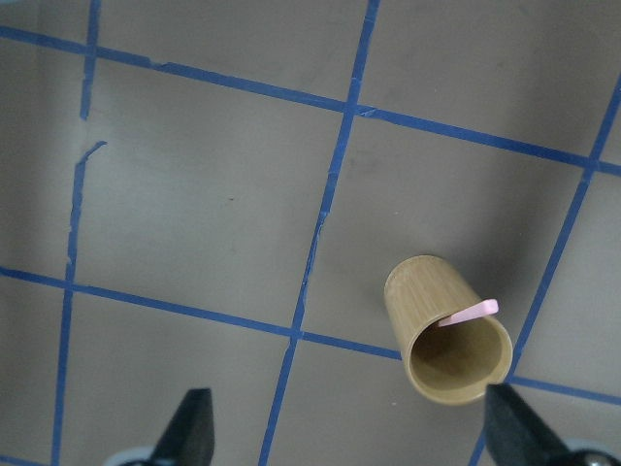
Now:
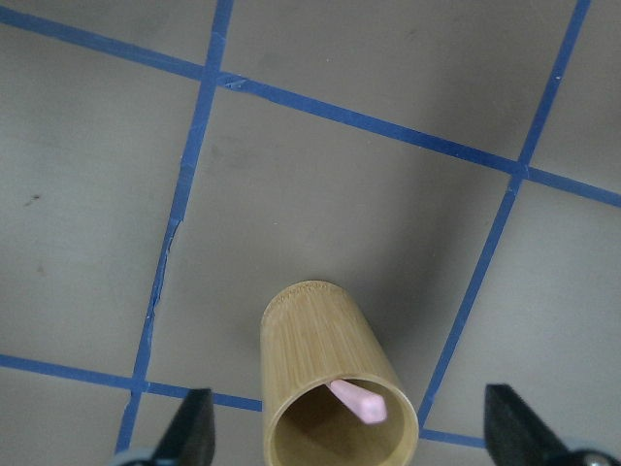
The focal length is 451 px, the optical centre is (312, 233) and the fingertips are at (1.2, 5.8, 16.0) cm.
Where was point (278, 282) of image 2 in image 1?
[397, 257]
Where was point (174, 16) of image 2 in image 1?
[325, 69]
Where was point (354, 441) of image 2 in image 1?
[463, 366]
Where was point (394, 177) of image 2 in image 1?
[487, 174]
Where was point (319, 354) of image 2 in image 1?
[440, 299]
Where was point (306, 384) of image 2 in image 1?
[433, 317]
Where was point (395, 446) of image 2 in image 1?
[495, 366]
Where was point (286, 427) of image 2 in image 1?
[415, 355]
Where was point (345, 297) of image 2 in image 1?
[451, 266]
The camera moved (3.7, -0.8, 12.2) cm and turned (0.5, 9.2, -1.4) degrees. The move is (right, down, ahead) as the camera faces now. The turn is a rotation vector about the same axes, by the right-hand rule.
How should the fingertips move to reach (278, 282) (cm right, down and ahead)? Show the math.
Same point in image 1: (397, 257)
Lens distortion: small
Without the rotation = (397, 257) rotated by (-0.5, -9.2, 1.4) degrees = (323, 262)
Disparity in x = 323 - 278 = 45 px
Pixels from centre = 323 - 312 = 11 px
Depth = (focal length * move right - pixels from centre * move ahead) / disparity = (451 * 3.7 - 11 * 12.2) / 45 = (1668.7 - 134.2) / 45 = 1534.5 / 45 = 34.1 cm
Right of the camera = (x - centre x) * depth / focal length = (278 - 312) * 34.1 / 451 = -2.6 cm
Down from the camera = (y - centre y) * depth / focal length = (282 - 233) * 34.1 / 451 = 3.7 cm
From the fingertips = (right, down, depth) - fingertips = (-2.6, 3.7, 34.1) - (1.2, 5.8, 16.0) = (-3.8, -2.1, 18.1) cm
Between the fingers? no
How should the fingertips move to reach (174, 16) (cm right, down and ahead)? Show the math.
Same point in image 1: (325, 69)
Lens distortion: small
Without the rotation = (325, 69) rotated by (-0.5, -9.2, 1.4) degrees = (256, 72)
Disparity in x = 256 - 174 = 82 px
Pixels from centre = 256 - 312 = -56 px
Depth = (focal length * move right - pixels from centre * move ahead) / disparity = (451 * 3.7 - (-56) * 12.2) / 82 = (1668.7 - (-683.2)) / 82 = 2351.9 / 82 = 28.7 cm
Right of the camera = (x - centre x) * depth / focal length = (174 - 312) * 28.7 / 451 = -8.8 cm
Down from the camera = (y - centre y) * depth / focal length = (16 - 233) * 28.7 / 451 = -13.8 cm
From the fingertips = (right, down, depth) - fingertips = (-8.8, -13.8, 28.7) - (1.2, 5.8, 16.0) = (-10.0, -19.6, 12.7) cm
Between the fingers? no
